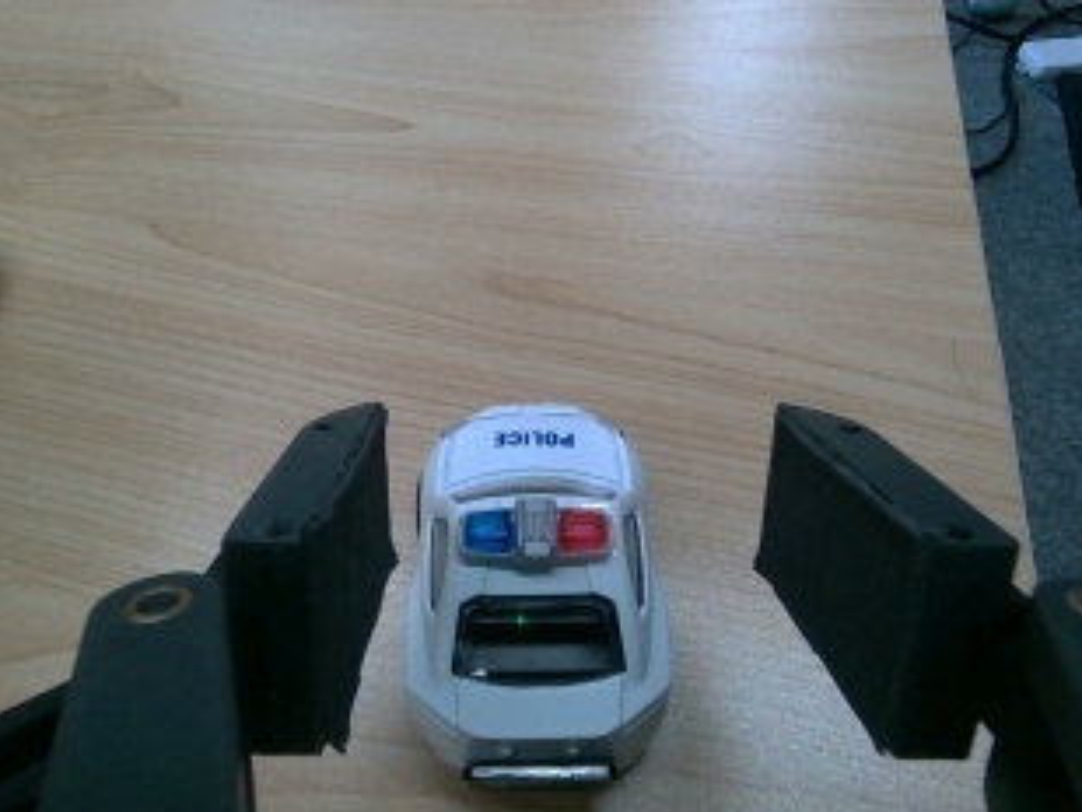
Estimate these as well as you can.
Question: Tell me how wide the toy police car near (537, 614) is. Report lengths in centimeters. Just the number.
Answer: 3.8

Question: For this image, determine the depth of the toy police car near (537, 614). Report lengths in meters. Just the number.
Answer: 0.108

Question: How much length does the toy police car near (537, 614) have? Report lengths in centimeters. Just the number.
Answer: 6.4

